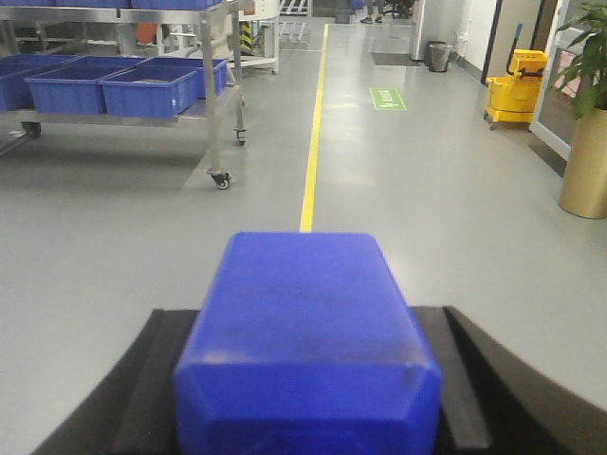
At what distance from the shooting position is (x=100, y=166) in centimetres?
268.9

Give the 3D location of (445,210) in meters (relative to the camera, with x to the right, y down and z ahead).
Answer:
(0.720, -0.010, 2.373)

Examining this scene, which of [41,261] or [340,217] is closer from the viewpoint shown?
[41,261]

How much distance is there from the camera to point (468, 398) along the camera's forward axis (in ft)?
0.285

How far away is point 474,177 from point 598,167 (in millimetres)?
655

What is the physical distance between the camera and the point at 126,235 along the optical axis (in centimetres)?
201.3

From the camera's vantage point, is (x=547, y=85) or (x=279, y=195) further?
(x=547, y=85)

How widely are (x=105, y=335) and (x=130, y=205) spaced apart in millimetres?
918

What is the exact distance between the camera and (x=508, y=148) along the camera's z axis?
3.127 metres

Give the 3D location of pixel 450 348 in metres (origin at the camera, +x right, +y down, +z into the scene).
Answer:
(0.031, 0.028, 0.099)

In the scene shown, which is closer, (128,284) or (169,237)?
(128,284)

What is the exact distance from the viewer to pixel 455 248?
6.788 ft

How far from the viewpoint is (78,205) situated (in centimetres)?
225.4

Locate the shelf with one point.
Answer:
(206, 96)

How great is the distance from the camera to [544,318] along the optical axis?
1670 mm

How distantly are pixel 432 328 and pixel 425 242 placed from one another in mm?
2080

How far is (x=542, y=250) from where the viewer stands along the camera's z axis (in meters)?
2.057

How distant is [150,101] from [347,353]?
2088 millimetres
